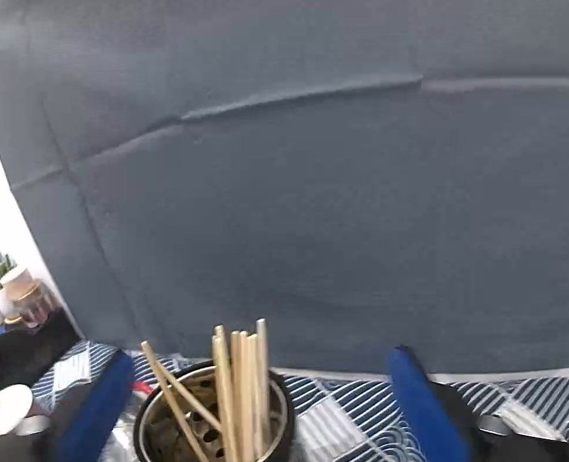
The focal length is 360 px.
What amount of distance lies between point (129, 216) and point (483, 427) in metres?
0.401

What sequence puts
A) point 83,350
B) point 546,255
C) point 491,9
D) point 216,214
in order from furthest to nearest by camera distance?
point 83,350 → point 216,214 → point 546,255 → point 491,9

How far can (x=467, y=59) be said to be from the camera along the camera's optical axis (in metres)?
0.221

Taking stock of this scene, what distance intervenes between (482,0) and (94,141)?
401mm

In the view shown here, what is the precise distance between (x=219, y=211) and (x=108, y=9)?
0.809 feet

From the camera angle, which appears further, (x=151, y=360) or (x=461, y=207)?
(x=461, y=207)

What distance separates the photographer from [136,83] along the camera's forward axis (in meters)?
0.311

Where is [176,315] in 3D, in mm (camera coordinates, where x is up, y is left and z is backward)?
(-111, 142, -449)

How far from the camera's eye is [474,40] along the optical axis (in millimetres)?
213

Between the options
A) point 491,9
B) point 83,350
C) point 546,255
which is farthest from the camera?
point 83,350

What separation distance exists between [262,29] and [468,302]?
304mm

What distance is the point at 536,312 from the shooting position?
0.290m

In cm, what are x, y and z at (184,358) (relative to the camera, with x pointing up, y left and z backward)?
(-18.7, 14.5, -49.0)

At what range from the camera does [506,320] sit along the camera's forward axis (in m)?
0.305

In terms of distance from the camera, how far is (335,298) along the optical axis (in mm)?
357

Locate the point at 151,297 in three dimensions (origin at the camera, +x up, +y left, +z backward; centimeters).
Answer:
(-8.7, 17.6, -45.0)

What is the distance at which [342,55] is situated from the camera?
25.1 centimetres

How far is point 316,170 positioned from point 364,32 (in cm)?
12.2

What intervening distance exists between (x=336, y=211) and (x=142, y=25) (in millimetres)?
253

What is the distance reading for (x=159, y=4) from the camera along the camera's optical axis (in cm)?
27.0

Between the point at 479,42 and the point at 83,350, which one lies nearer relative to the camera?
the point at 479,42

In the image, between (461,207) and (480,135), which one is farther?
(461,207)

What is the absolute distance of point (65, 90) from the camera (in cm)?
34.0
